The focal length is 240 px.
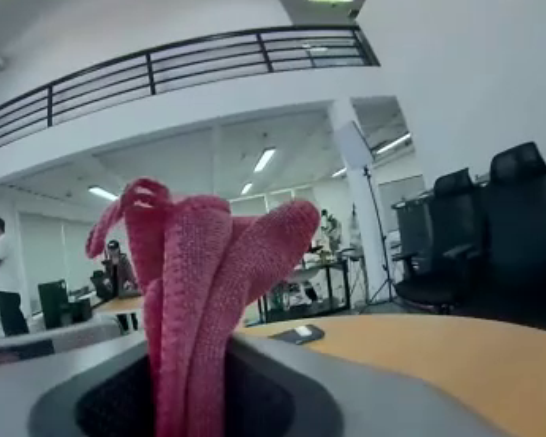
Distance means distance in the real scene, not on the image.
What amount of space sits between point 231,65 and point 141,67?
115.1cm

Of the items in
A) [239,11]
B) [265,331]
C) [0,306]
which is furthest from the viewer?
[239,11]

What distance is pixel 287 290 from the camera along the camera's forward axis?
2.745m

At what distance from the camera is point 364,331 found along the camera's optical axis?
1.953ft

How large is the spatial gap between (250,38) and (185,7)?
1096 millimetres

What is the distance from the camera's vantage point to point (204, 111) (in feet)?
7.884

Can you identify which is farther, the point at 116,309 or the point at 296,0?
the point at 296,0

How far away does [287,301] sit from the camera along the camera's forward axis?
8.998 feet

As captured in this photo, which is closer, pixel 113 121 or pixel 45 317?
pixel 113 121

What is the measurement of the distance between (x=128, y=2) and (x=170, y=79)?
1.651 metres

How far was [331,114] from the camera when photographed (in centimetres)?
284.6

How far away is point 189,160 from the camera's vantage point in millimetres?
3721

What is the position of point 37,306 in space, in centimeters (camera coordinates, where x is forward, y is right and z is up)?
(275.0, -397.2, -167.3)

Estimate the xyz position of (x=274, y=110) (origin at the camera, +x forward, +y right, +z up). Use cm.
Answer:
(263.4, 6.4, 121.2)

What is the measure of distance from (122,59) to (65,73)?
884mm

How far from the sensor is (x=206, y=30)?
2.643m

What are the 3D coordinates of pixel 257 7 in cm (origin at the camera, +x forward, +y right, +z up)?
(286.0, -0.7, 303.0)

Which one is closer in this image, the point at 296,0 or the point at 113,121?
the point at 113,121

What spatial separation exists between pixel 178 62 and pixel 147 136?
1.087m

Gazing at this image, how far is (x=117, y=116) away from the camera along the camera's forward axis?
85.40 inches

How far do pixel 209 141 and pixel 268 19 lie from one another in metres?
1.978

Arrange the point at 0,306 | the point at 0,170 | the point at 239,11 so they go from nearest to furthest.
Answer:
1. the point at 0,306
2. the point at 0,170
3. the point at 239,11

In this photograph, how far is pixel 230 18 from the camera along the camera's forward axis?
108.01 inches
